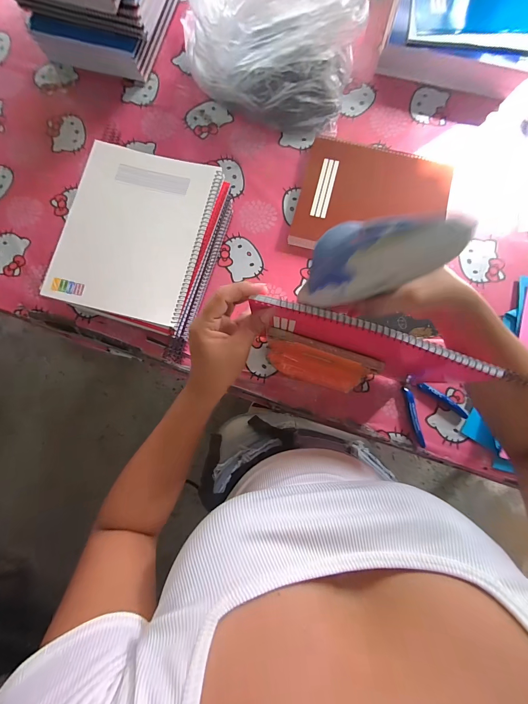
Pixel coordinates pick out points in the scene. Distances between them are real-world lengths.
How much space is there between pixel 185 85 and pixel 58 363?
4.277 feet

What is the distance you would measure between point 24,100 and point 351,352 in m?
0.799

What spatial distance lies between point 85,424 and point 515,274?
5.568ft

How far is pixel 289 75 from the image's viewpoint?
0.511 m

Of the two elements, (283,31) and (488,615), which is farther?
(283,31)

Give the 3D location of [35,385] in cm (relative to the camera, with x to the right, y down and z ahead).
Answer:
(-106.2, 15.4, 137.3)

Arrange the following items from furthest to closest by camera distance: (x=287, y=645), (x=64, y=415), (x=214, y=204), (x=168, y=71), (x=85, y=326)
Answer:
(x=64, y=415)
(x=168, y=71)
(x=85, y=326)
(x=214, y=204)
(x=287, y=645)

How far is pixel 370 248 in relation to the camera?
7.41 inches

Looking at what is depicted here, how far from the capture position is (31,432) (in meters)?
1.389

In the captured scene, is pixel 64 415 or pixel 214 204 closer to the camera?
pixel 214 204

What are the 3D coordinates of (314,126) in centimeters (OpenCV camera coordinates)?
(9.1, -41.0, 53.8)

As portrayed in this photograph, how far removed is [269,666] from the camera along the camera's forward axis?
6.08 inches

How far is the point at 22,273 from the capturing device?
1.736 ft

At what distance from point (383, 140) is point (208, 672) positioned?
2.383 feet

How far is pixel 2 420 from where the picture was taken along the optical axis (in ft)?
4.375

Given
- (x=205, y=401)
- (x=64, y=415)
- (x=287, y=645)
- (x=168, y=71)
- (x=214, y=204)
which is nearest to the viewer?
(x=287, y=645)

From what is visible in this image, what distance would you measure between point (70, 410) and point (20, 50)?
4.274 ft

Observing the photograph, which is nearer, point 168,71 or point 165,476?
point 165,476

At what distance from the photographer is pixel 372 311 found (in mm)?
286

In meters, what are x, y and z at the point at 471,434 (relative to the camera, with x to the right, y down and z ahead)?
(0.325, 0.130, 0.465)

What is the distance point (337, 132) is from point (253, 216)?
8.98 inches

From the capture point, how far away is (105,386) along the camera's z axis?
4.884 ft

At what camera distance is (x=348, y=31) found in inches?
18.73
